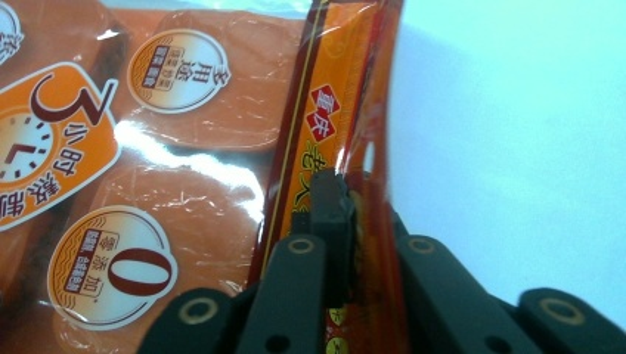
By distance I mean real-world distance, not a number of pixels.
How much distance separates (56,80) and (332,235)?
115mm

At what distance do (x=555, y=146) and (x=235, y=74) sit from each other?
0.140 metres

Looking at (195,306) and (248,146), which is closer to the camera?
(195,306)

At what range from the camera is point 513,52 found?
6.08 inches

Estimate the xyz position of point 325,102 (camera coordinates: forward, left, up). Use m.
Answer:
(0.117, -0.005, 0.027)

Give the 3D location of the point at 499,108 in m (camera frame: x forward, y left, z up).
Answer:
(0.146, -0.086, 0.031)

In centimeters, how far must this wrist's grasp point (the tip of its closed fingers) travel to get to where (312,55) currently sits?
5.5

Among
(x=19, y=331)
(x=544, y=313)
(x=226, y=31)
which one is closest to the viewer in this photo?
(x=544, y=313)

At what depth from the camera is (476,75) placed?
150 millimetres

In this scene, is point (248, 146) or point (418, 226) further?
point (418, 226)

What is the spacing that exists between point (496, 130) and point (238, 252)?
0.400 ft

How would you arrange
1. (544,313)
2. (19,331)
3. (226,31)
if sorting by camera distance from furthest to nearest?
(226,31) > (19,331) > (544,313)

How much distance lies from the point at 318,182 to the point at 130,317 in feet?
0.221

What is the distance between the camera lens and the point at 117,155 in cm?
10.6

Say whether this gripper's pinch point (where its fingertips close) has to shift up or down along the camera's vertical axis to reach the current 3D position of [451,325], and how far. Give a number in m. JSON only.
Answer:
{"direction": "down", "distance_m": 0.016}

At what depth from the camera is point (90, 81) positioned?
11.4cm

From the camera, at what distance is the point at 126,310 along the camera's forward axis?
0.093 m

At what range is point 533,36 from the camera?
0.516ft

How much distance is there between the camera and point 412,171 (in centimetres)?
13.7

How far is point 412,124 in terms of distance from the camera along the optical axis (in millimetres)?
143

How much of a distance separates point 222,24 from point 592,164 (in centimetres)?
16.8

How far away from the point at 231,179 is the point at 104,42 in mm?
74

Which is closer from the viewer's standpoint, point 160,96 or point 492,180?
point 160,96

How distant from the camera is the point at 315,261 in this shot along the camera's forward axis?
65 mm

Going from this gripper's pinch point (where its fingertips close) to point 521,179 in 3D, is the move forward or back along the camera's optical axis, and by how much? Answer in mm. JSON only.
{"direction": "forward", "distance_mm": 24}

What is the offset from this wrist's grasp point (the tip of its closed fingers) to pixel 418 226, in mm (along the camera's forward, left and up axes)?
(18, -34, -14)

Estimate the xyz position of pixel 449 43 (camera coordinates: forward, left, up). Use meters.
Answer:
(0.156, -0.067, 0.065)
